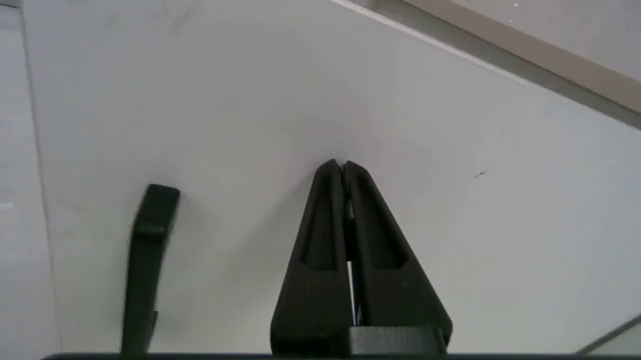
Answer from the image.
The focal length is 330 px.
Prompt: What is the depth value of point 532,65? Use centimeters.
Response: Around 29.7 cm.

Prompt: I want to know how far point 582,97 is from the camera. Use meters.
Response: Around 0.274 m.

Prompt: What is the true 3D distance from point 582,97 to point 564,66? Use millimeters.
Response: Around 30 mm.

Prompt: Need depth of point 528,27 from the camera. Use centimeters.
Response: Around 28.4 cm.

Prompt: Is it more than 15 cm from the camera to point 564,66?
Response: Yes.

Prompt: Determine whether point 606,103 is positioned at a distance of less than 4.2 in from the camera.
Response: No.

